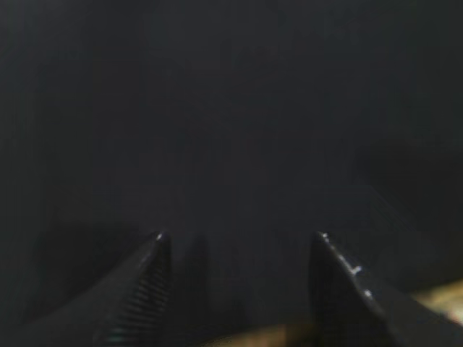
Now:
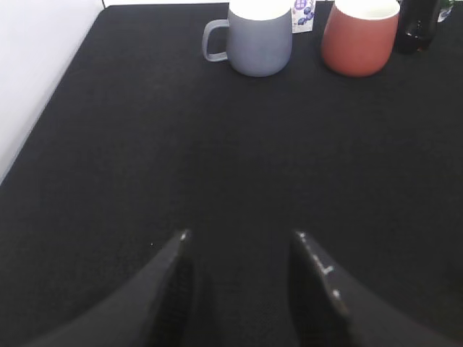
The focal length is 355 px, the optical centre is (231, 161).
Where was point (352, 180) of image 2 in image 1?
[263, 90]
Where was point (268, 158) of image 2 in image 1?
[172, 87]
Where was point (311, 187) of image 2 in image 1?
[223, 108]
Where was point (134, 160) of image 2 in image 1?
[17, 125]
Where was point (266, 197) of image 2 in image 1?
[179, 131]
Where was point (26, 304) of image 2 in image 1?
out of view
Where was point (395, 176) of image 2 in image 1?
[303, 76]
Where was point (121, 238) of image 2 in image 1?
[28, 217]
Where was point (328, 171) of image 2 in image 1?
[238, 87]
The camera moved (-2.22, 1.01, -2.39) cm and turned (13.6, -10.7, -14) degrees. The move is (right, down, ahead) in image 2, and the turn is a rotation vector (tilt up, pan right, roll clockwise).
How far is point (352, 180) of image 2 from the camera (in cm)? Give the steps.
In image 1: (263, 90)
Lens distortion: small
With the camera's turn undone = (263, 90) rotated by (-13.6, 10.7, 14) degrees = (337, 192)
Shift in x = 337 - 352 = -15 px
Pixels from centre = 337 - 231 = 106 px
Depth = (focal length * move right - pixels from centre * move ahead) / shift = (355 * (-2.22) - 106 * (-2.39)) / (-15) = (-788.1 - (-253.34)) / (-15) = -534.76 / (-15) = 35.7 cm
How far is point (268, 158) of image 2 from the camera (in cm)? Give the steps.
In image 1: (172, 87)
Lens distortion: small
With the camera's turn undone = (172, 87) rotated by (-13.6, 10.7, 14) degrees = (248, 168)
Shift in x = 248 - 268 = -20 px
Pixels from centre = 248 - 231 = 17 px
Depth = (focal length * move right - pixels from centre * move ahead) / shift = (355 * (-2.22) - 17 * (-2.39)) / (-20) = (-788.1 - (-40.63)) / (-20) = -747.47 / (-20) = 37.4 cm
